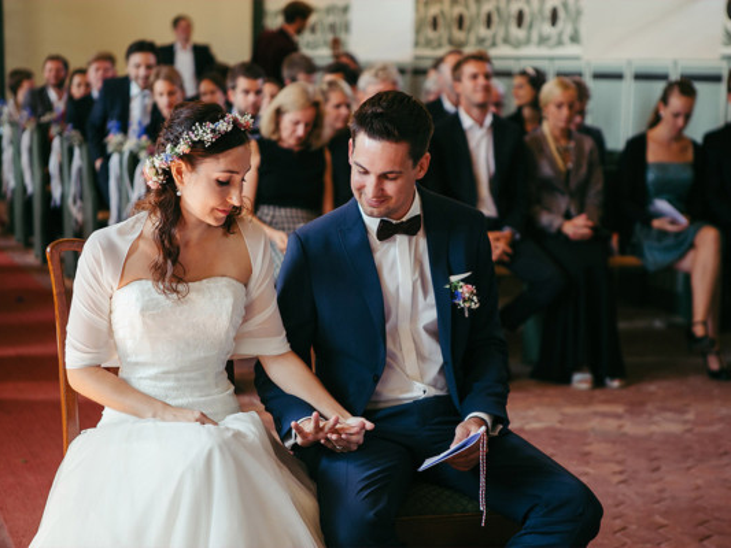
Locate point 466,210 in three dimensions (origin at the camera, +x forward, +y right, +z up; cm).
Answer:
(287, 28, 17)

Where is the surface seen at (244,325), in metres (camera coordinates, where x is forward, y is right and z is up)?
(2.69, -0.31, -0.13)

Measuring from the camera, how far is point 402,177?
269 cm

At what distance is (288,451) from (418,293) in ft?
1.75

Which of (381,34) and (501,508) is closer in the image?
(501,508)

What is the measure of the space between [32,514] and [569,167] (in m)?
3.49

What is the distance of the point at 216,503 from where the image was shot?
229 cm

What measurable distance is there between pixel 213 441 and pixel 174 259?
0.50 m

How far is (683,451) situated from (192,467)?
2.83 metres

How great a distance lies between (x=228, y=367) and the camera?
2.84 metres

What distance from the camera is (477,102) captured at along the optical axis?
563 cm

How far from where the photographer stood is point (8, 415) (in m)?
4.74

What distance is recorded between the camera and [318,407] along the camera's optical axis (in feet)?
8.63

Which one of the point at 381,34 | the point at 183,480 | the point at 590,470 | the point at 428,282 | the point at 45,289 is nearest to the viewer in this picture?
the point at 183,480

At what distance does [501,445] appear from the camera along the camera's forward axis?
264 centimetres

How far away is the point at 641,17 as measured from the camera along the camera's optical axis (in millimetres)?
7659

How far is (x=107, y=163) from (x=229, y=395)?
4979mm

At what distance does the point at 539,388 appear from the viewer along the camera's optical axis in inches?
216

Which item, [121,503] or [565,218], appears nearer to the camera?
[121,503]

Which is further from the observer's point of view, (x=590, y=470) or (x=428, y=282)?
(x=590, y=470)

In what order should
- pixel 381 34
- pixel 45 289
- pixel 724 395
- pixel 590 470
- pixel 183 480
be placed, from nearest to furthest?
pixel 183 480 < pixel 590 470 < pixel 724 395 < pixel 45 289 < pixel 381 34

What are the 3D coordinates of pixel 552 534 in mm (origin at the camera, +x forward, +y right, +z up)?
(2487, 443, -620)

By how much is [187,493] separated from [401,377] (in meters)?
0.70
